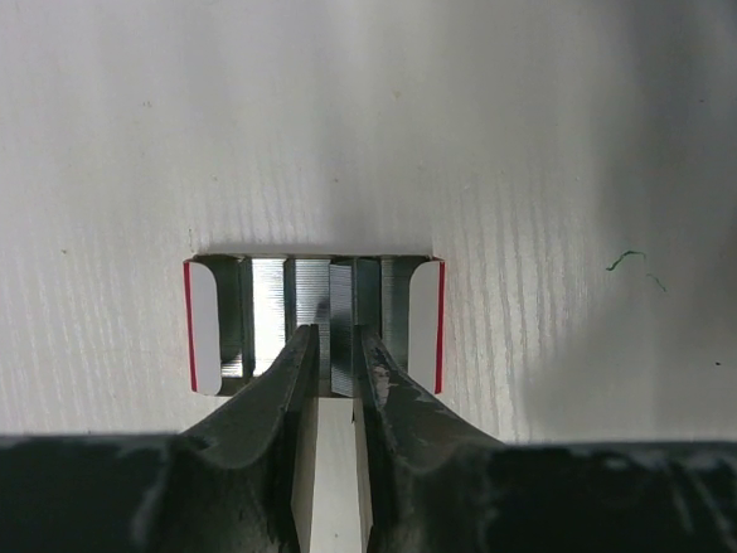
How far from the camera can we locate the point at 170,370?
16.3cm

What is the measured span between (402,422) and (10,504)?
0.193ft

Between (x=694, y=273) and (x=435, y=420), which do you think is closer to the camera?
(x=435, y=420)

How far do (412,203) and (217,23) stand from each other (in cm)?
7.2

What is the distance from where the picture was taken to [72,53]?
14.6 centimetres

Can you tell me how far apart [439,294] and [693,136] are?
0.261 feet

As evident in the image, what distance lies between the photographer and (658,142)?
148 millimetres

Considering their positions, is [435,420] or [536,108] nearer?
[435,420]

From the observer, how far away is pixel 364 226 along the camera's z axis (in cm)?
15.4

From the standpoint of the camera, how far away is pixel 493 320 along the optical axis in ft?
0.52

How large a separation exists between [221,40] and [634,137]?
0.376 feet

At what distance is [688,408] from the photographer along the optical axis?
0.534 feet

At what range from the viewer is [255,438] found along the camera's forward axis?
75 mm

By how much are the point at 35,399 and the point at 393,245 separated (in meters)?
0.12

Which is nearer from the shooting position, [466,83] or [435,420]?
[435,420]

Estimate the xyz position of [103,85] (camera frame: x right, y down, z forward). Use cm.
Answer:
(-7.4, -5.4, 14.7)

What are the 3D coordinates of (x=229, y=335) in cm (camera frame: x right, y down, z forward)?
(-4.0, 1.7, 15.5)

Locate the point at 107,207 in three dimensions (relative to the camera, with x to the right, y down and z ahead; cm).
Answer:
(-7.6, -2.0, 15.4)

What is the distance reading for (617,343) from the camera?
159 mm

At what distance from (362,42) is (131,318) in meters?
0.10

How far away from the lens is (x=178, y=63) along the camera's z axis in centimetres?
14.6
